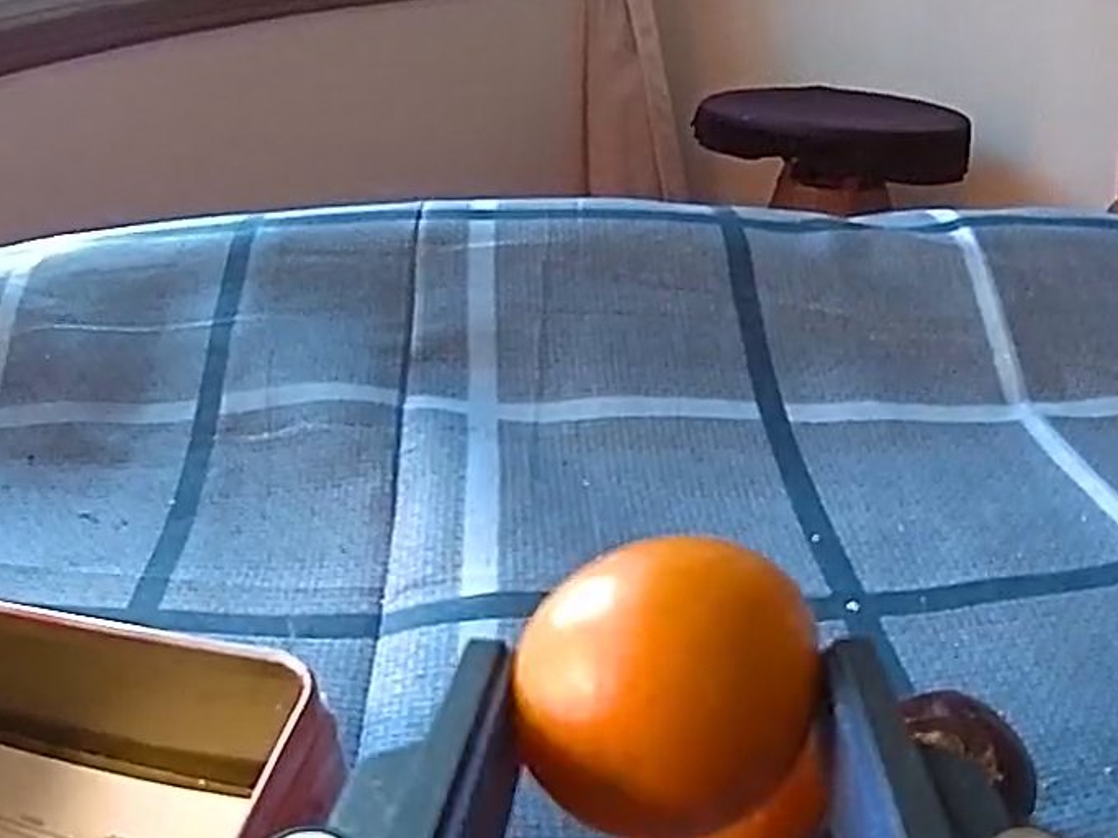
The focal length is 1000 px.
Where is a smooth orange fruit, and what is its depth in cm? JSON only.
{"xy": [663, 670], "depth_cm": 10.1}
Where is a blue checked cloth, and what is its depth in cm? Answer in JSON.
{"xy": [336, 434], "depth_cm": 32.4}
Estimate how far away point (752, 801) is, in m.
0.10
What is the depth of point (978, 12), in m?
2.21
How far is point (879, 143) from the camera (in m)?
1.92
